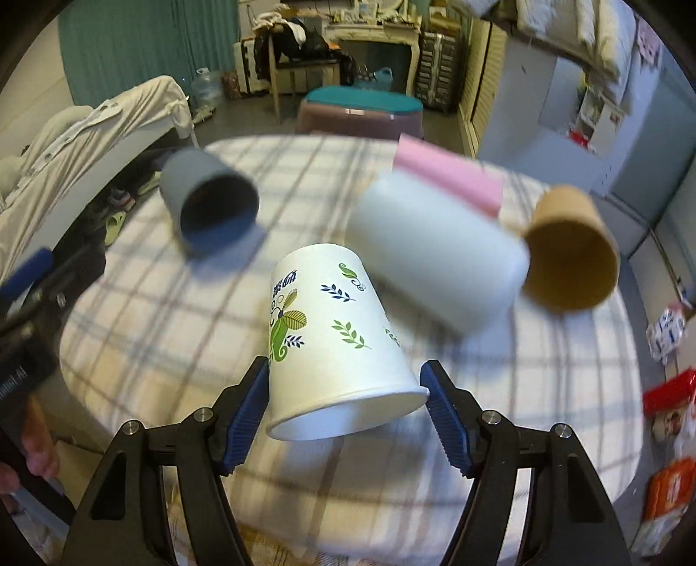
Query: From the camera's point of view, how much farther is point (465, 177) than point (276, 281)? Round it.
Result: Approx. 2 inches.
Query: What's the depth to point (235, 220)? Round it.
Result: Approx. 9 inches.
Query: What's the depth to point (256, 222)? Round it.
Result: Approx. 9 inches.
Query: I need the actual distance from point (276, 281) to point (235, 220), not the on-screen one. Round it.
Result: Approx. 5 inches.
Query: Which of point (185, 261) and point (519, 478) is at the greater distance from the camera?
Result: Point (185, 261).
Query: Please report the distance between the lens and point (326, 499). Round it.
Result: Approx. 4 inches.
